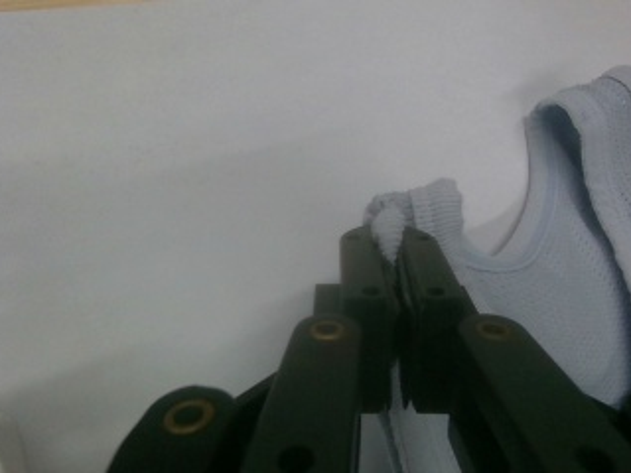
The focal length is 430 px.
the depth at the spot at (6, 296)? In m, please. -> I'd say 0.145 meters.
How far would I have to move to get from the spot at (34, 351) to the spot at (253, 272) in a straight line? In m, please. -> Approximately 0.074 meters.
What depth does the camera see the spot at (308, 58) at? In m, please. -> Roughly 0.198 meters.
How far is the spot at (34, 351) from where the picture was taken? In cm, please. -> About 14.2 centimeters.
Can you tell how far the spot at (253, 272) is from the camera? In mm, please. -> Close to 165 millimeters.
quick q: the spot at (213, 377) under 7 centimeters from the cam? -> No.
